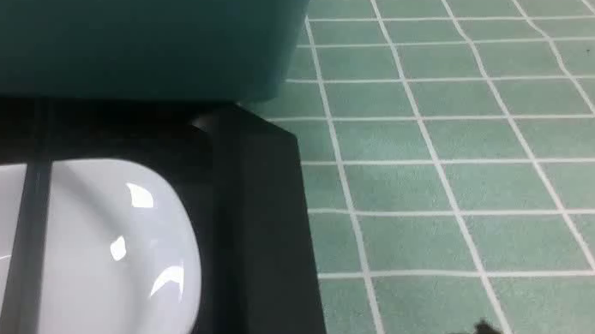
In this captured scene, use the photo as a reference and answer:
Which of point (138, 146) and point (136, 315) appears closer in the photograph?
point (136, 315)

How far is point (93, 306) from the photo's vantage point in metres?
0.294

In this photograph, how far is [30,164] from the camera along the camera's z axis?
320mm

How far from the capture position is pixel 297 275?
0.932 ft

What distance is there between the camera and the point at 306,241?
29.9 centimetres

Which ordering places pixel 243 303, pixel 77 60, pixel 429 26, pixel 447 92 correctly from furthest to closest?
pixel 429 26 → pixel 447 92 → pixel 77 60 → pixel 243 303

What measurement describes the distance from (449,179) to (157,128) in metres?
0.150

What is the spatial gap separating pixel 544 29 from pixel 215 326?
338 millimetres

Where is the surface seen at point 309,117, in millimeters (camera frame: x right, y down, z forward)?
(7, -27, 426)

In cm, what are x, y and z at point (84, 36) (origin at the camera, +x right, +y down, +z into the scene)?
(-10.0, -6.1, 36.2)

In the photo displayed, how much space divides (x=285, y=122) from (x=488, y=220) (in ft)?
0.396

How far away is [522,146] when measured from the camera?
41.7 centimetres

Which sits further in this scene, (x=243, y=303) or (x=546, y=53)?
(x=546, y=53)

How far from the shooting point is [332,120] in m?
0.426

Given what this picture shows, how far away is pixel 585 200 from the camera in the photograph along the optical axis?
38.3 centimetres

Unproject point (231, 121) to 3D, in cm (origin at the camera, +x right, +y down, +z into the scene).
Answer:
(-3.2, -2.2, 37.9)

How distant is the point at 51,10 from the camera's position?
1.145 ft

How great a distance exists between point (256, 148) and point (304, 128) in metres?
0.077

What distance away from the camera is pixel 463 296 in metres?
0.326

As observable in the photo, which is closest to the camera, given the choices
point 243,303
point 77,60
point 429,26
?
point 243,303

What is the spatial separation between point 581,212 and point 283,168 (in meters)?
0.147

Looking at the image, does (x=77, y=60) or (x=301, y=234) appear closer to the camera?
(x=301, y=234)

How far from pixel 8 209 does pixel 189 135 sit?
0.110 m
